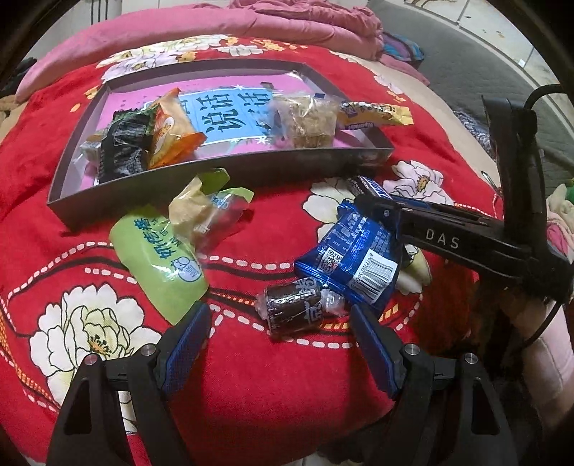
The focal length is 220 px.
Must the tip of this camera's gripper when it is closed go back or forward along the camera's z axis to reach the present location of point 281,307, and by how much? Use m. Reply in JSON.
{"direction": "back", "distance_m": 0.023}

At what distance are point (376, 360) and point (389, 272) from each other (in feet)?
0.207

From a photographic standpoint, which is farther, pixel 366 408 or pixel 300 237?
pixel 300 237

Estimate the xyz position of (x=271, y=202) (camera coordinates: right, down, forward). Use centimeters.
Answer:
(-0.8, -3.2, 16.0)

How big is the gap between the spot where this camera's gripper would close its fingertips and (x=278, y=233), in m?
0.047

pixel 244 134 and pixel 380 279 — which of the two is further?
pixel 244 134

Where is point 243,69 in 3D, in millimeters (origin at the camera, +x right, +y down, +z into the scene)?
(-59, -263, 248)

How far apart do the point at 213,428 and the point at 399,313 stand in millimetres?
138

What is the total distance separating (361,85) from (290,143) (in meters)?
0.307

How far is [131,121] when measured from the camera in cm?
11.0

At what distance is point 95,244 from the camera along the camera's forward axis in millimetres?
109

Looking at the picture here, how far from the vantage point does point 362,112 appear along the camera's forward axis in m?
0.185

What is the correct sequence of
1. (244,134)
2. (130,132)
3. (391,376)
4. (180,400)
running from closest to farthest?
(391,376) → (180,400) → (130,132) → (244,134)

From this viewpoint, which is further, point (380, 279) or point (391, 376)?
point (380, 279)

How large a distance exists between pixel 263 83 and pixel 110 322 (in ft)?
1.065

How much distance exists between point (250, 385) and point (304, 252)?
0.089 m

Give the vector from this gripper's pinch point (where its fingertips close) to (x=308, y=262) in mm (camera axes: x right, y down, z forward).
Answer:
(16, -24, 4)

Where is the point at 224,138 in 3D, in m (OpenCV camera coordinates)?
(-0.053, -0.098, 0.180)

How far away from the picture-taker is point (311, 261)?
13.3cm

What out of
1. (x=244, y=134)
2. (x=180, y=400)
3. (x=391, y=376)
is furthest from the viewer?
(x=244, y=134)

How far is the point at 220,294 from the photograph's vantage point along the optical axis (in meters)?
0.121

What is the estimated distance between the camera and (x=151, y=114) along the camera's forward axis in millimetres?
116

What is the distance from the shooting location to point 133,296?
0.343 feet

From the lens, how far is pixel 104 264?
0.106 meters

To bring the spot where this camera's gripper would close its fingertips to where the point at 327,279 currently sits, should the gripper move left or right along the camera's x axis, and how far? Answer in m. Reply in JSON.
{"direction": "right", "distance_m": 0.026}

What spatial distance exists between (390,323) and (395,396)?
83mm

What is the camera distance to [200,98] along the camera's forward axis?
207 millimetres
